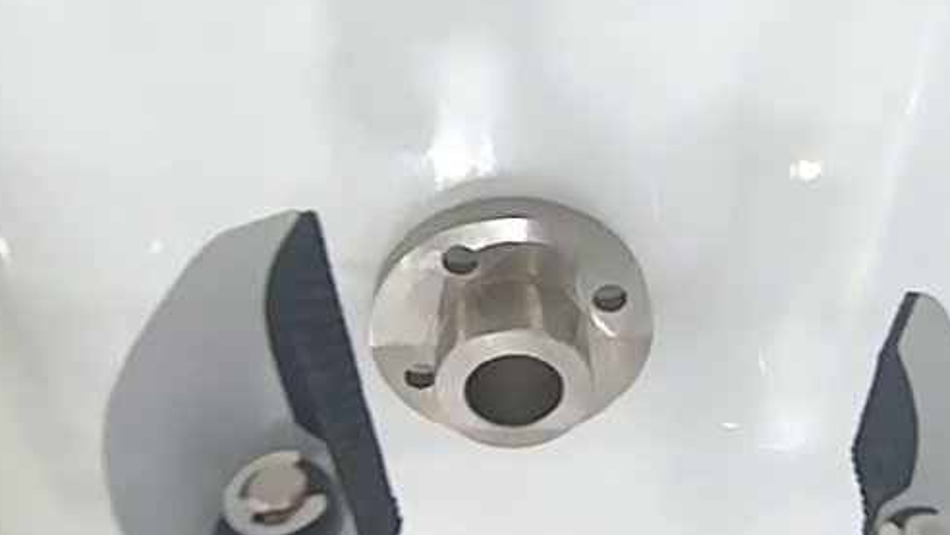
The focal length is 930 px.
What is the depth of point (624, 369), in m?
0.184
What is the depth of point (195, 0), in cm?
14.6
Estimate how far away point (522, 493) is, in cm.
22.1
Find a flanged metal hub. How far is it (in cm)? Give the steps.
Location: (512, 325)
Opposite edges: (387, 256), (634, 380)
Size in the image = sqrt((634 - 387)**2 + (380 - 256)**2) = 276 px
Physical size ~ 5.3 cm
Depth = focal length * physical size / size in the image = 930 * 5.3 / 276 = 17.9 cm
